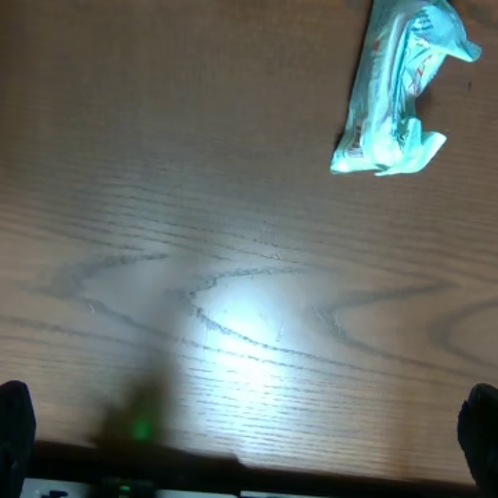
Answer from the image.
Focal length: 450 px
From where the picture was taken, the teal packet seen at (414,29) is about 10 inches away.
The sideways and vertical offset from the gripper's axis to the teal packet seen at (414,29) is 4 inches right and 3 inches up.
